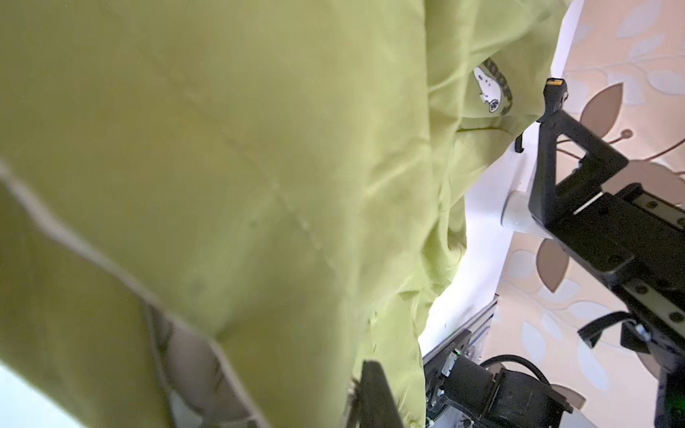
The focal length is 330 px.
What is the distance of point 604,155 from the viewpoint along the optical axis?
22.7 cm

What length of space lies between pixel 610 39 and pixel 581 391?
654 mm

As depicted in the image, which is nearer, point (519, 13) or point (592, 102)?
point (519, 13)

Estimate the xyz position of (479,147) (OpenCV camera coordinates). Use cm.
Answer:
(11.0, -5.0, 25.9)

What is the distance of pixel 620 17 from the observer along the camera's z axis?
617 millimetres

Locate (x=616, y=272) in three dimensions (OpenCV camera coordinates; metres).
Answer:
(0.174, 0.034, 0.210)

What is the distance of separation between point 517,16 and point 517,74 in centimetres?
10.6

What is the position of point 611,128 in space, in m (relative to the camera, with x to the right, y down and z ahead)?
(0.524, -0.158, 0.632)

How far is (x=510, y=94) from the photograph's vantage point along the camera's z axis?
246mm

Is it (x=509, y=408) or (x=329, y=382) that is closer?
(x=329, y=382)

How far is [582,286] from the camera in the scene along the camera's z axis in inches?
26.20

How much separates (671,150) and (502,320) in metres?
0.434

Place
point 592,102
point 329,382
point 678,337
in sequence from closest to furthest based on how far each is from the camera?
point 329,382 → point 678,337 → point 592,102

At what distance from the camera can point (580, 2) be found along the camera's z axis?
1.881 feet

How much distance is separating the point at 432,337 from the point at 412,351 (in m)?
0.124

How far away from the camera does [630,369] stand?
2.061 feet

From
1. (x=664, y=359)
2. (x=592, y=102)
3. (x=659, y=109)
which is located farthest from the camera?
(x=592, y=102)

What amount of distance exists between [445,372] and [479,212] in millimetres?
222

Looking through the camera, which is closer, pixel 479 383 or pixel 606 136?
pixel 479 383

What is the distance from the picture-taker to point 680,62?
572 mm

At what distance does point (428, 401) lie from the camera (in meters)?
0.450

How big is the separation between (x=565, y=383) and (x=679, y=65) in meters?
0.599

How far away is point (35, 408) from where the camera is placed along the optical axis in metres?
0.110
